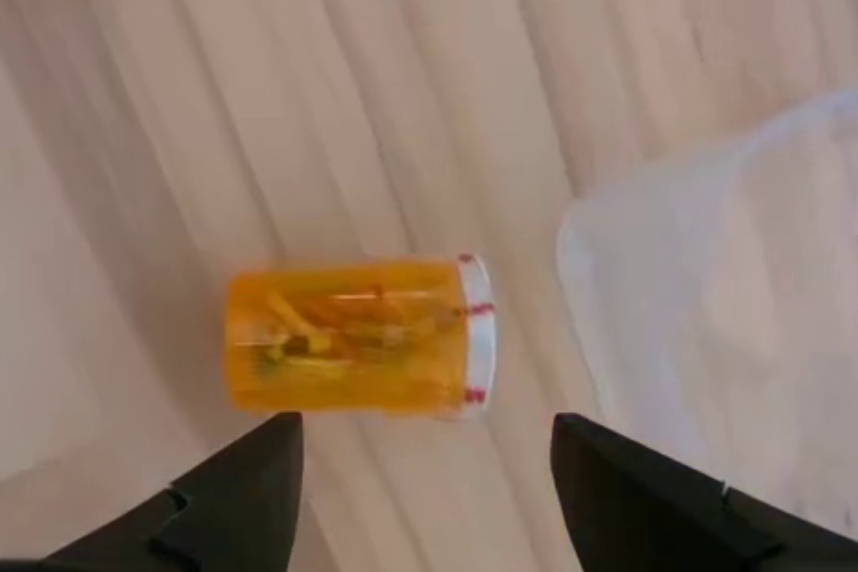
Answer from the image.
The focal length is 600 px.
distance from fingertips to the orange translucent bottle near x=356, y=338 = 1.8 in.
